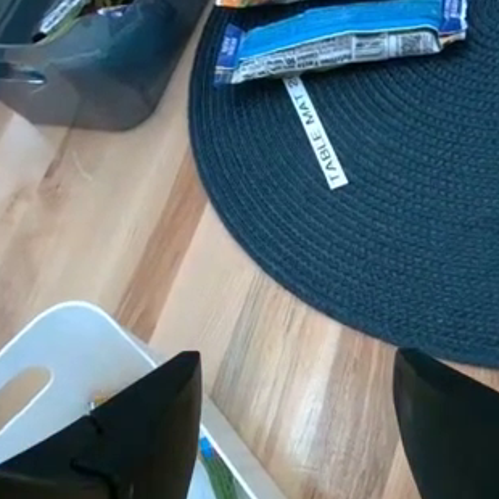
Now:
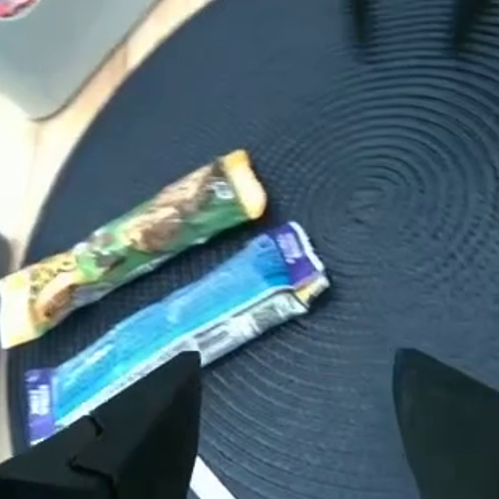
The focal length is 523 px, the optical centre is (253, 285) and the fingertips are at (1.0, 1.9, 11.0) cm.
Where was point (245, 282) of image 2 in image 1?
[409, 14]
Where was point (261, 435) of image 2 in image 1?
[365, 119]
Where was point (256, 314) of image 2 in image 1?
[405, 39]
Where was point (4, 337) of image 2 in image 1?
out of view
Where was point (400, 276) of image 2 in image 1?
out of view
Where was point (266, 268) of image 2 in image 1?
[428, 11]
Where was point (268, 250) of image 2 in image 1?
[435, 1]
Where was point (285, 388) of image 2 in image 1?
[397, 97]
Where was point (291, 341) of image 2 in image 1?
[416, 71]
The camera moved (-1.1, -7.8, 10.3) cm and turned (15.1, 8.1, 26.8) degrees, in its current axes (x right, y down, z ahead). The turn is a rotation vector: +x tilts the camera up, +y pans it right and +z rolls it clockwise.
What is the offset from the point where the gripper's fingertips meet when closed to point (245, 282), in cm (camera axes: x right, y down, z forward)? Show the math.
Same point in image 1: (409, 14)
Lens distortion: small
Corrected for the turn = (409, 14) rotated by (-15.1, -8.1, -26.8) degrees = (230, 150)
Shift in y = 150 - 282 = -132 px
Pixels from centre = 150 - 285 = -135 px
Depth = (focal length · move down - pixels from centre · move ahead) / shift = (523 · (-7.8) - (-135) · 10.3) / (-132) = (-4079.4 - (-1390.5)) / (-132) = -2688.9 / (-132) = 20.4 cm
Right of the camera = (x - centre x) · depth / focal length = (245 - 253) · 20.4 / 523 = -0.3 cm
Down from the camera = (y - centre y) · depth / focal length = (282 - 285) · 20.4 / 523 = -0.1 cm
Offset = (right, down, depth) - fingertips = (-0.3, -0.1, 20.4) - (1.0, 1.9, 11.0) = (-1.3, -2.0, 9.4) cm
Would closing now pinch that exact spot? no
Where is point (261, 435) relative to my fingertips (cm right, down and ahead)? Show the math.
Same point in image 1: (365, 119)
Lens distortion: small
Corrected for the turn = (365, 119) rotated by (-15.1, -8.1, -26.8) degrees = (237, 245)
Shift in y = 245 - 435 = -190 px
Pixels from centre = 245 - 285 = -40 px
Depth = (focal length · move down - pixels from centre · move ahead) / shift = (523 · (-7.8) - (-40) · 10.3) / (-190) = (-4079.4 - (-412)) / (-190) = -3667.4 / (-190) = 19.3 cm
Right of the camera = (x - centre x) · depth / focal length = (261 - 253) · 19.3 / 523 = 0.3 cm
Down from the camera = (y - centre y) · depth / focal length = (435 - 285) · 19.3 / 523 = 5.5 cm
Offset = (right, down, depth) - fingertips = (0.3, 5.5, 19.3) - (1.0, 1.9, 11.0) = (-0.7, 3.6, 8.3) cm
Would closing now pinch that exact spot? no
